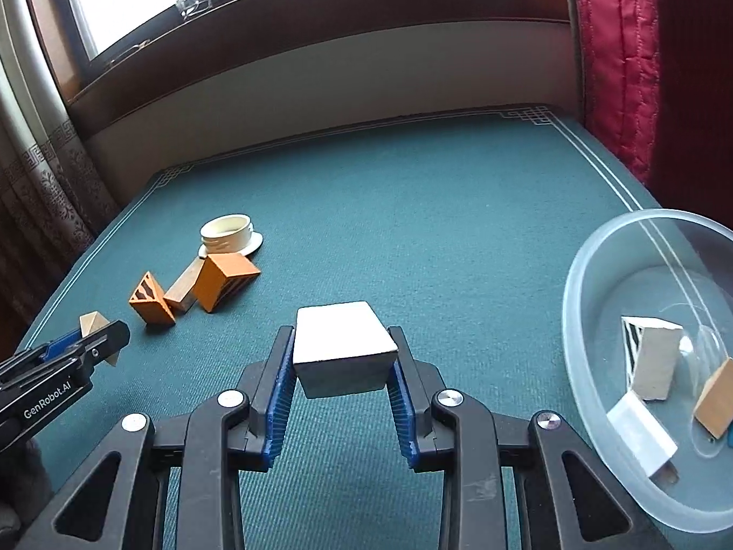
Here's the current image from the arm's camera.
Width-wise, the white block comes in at 3 cm.
